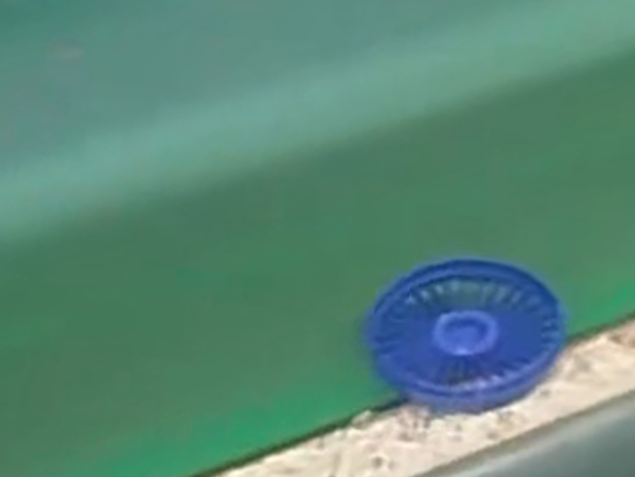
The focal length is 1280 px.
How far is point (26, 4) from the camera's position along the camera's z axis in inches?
31.08

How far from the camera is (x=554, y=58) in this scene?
0.733m

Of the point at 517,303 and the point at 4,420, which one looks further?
the point at 4,420

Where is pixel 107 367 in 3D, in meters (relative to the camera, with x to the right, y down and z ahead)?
(-0.109, 0.067, 0.668)

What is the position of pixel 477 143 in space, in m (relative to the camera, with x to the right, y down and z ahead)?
(0.088, -0.052, 0.702)

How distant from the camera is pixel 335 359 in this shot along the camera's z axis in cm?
67.4

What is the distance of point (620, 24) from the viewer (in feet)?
2.462

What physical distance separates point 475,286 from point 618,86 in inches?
7.79

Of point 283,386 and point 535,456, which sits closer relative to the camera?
point 535,456

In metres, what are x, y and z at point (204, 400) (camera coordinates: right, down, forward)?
(-0.059, 0.085, 0.671)

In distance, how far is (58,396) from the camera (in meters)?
0.663

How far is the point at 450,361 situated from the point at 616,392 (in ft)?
0.239

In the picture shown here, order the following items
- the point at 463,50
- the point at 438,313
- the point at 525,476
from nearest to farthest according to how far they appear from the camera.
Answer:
the point at 525,476, the point at 438,313, the point at 463,50

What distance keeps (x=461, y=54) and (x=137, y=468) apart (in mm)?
293

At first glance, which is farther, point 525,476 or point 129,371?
point 129,371

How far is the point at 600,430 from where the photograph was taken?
540 mm

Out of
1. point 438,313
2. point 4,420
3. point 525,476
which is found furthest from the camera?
point 4,420

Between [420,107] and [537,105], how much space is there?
0.066 meters

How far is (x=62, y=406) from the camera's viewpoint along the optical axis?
663mm

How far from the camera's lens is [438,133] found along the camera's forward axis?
70.2cm

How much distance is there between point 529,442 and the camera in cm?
54.1

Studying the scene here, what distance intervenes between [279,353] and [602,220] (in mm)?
187

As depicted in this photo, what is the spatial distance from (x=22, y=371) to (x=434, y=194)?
0.767 ft
